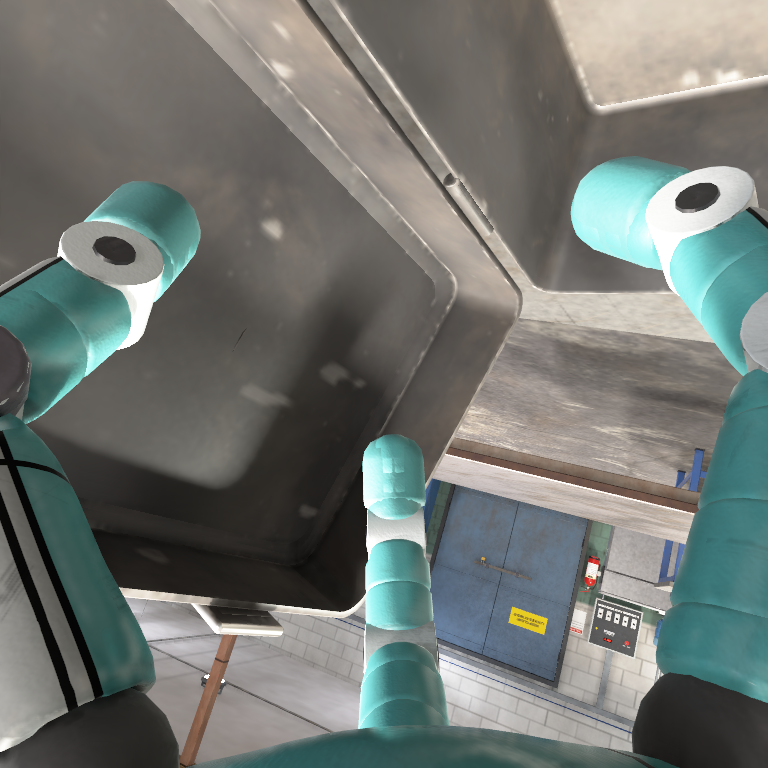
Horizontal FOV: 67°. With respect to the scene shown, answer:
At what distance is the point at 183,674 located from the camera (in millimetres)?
6830

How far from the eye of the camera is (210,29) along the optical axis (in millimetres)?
216

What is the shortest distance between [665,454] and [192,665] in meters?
6.126

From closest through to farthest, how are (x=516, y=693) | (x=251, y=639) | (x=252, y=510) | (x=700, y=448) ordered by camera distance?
(x=252, y=510)
(x=700, y=448)
(x=516, y=693)
(x=251, y=639)

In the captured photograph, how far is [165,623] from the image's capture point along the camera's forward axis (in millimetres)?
8771

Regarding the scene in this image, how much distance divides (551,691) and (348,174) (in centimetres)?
892.0

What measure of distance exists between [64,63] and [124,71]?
0.063ft

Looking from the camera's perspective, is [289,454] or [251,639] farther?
[251,639]

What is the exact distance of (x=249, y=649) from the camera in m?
8.795

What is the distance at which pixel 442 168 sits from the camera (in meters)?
0.456

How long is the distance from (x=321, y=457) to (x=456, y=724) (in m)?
9.089

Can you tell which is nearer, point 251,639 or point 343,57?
point 343,57

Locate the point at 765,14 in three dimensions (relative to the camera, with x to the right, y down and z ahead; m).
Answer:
(0.176, -0.171, 0.269)

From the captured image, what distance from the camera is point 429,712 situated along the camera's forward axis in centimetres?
10.0

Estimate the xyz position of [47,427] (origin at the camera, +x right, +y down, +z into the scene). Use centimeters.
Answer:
(-13.0, 1.7, 22.5)

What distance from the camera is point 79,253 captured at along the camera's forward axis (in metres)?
0.079

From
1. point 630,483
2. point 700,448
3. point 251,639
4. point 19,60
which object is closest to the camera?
point 19,60

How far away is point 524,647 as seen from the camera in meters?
8.087

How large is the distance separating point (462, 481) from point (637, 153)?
204.1cm

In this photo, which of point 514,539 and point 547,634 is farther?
point 514,539

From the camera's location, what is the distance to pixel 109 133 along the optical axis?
0.206m

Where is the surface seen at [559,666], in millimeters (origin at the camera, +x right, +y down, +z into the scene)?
(2364, 3805, 7859)

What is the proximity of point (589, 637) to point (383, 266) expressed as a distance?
867.6cm
